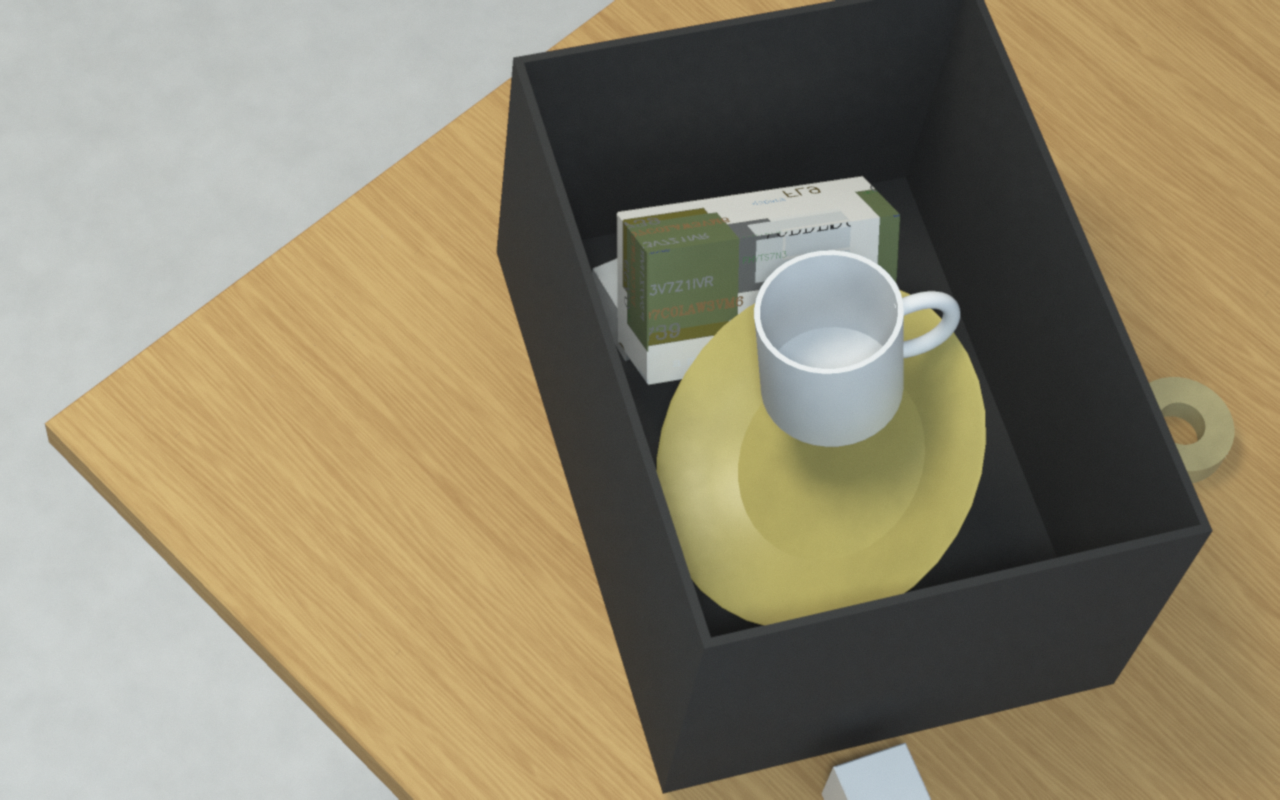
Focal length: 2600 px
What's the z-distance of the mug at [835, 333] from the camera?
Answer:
~1.59 m.
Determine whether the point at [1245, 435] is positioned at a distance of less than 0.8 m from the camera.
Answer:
No.
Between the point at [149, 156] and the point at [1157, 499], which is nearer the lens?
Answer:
The point at [1157, 499].
